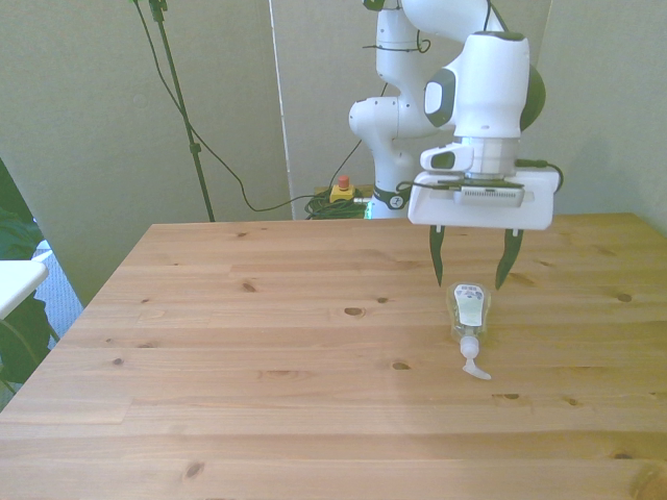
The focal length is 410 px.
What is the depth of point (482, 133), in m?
0.526
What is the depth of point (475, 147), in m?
0.534
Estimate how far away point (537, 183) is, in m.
0.556
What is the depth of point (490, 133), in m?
0.523
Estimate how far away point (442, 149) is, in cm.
57.0
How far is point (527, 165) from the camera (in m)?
0.563
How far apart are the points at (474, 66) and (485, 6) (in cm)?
23.5
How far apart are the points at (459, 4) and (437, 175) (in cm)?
31.9
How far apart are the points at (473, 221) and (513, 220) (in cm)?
5.3
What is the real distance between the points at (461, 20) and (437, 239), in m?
0.378
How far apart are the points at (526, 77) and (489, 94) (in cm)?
5.4
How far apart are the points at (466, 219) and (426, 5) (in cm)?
37.4
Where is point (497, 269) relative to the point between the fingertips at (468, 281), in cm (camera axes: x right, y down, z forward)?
3.9, -2.0, -1.5
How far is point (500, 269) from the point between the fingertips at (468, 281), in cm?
5.1
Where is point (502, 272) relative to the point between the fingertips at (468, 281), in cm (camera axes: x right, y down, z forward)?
4.3, -1.6, -2.4
